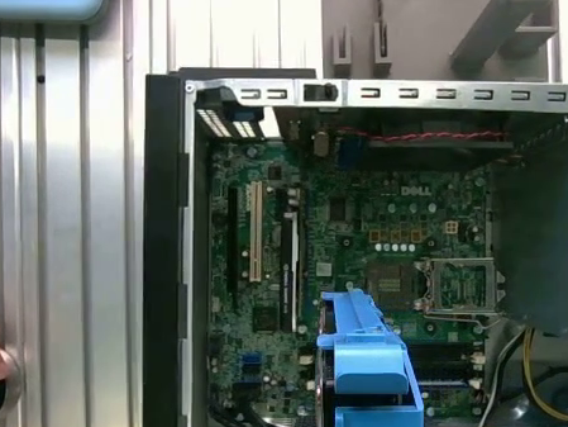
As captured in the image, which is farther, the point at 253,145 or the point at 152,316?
the point at 253,145

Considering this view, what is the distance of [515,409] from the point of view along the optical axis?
42.6cm

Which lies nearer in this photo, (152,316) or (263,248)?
(152,316)

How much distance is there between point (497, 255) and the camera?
0.419 metres

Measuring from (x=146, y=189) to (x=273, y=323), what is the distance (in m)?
0.194

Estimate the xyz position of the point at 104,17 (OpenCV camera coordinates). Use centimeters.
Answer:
(-16.5, -18.0, 49.0)

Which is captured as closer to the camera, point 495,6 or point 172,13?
point 495,6

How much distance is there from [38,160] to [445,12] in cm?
39.7

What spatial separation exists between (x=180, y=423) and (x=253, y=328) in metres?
0.155

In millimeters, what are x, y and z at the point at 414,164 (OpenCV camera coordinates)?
(97, -36, 369)

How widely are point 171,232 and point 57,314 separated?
24.5cm

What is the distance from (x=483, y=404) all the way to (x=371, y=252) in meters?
0.169

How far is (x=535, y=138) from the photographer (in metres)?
0.352

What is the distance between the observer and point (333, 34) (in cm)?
44.5

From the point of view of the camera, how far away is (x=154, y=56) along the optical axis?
0.484 m

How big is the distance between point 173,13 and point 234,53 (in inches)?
2.67

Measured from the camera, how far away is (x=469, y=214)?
433 millimetres

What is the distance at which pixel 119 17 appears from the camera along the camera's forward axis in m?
0.489

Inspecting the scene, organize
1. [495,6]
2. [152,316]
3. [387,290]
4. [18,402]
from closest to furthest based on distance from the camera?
1. [152,316]
2. [495,6]
3. [387,290]
4. [18,402]

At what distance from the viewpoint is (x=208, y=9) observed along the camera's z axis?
19.08 inches

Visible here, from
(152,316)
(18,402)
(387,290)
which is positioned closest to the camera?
(152,316)

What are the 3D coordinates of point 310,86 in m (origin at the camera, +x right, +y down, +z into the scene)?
(0.016, -0.072, 0.293)

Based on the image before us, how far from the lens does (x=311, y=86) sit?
11.54 inches
